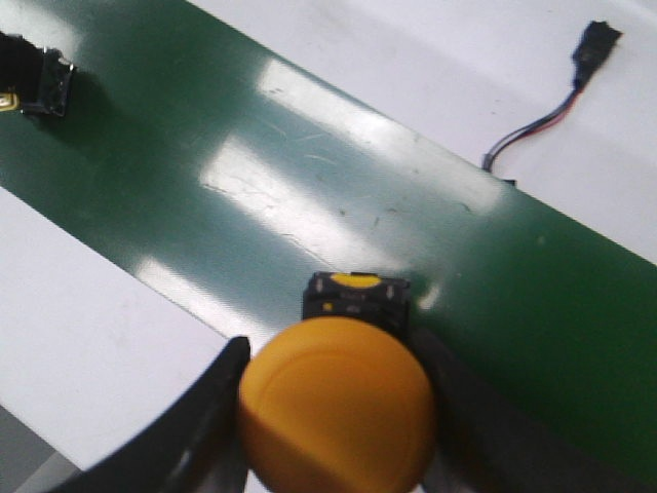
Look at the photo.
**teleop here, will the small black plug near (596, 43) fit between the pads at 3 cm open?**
Yes.

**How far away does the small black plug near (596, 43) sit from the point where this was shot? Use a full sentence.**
The distance from the camera to the small black plug near (596, 43) is 31.7 cm.

